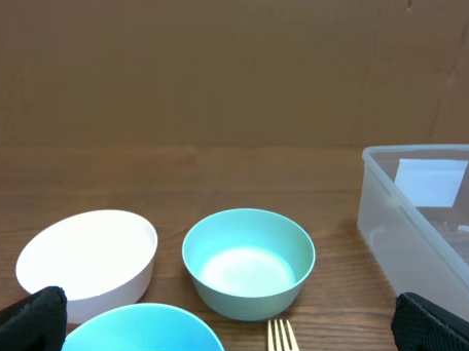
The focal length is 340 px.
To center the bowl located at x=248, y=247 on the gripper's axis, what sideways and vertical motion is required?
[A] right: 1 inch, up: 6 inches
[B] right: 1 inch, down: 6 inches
[B]
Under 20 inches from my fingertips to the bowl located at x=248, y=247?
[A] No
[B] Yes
[B]
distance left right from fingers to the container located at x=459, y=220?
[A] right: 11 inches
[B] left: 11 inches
[A]
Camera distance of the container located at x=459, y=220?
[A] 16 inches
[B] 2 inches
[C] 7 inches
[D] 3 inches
[A]
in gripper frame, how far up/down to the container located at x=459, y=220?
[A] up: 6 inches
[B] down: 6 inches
[B]
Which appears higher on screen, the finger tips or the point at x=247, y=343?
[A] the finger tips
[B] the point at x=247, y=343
[A]
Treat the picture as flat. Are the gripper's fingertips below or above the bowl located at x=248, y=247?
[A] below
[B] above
[A]
